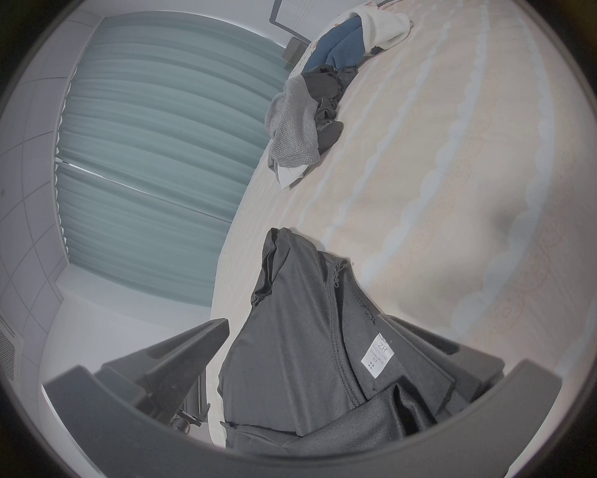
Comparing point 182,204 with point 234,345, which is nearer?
point 234,345

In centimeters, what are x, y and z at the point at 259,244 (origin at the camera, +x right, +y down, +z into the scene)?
(-10.6, 1.3, 43.2)

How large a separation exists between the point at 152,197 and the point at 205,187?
60.9cm

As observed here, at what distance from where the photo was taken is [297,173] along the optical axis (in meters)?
0.291

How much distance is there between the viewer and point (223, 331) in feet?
0.273

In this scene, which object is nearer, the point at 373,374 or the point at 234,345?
the point at 373,374

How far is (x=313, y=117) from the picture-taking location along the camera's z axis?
0.242 m

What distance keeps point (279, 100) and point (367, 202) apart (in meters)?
0.286

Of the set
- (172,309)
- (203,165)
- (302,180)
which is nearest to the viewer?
(302,180)

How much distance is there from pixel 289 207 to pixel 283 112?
0.177m

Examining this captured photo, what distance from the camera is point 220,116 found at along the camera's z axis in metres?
1.104

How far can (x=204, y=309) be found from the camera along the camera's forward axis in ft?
7.655

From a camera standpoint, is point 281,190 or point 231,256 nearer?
point 281,190

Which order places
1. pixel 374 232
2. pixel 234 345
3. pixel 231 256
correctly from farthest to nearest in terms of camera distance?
pixel 231 256
pixel 234 345
pixel 374 232

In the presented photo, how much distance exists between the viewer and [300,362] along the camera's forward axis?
160 millimetres

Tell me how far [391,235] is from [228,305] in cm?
63.2

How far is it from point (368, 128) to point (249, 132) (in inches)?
56.82

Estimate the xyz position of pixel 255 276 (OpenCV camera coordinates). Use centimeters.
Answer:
(-10.4, 9.1, 38.5)

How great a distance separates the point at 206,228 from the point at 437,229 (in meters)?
1.924

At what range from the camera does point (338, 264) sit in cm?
15.7

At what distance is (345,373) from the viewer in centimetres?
11.2

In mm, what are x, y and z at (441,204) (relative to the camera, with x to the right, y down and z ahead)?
(106, -26, 94)

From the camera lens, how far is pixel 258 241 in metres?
0.446
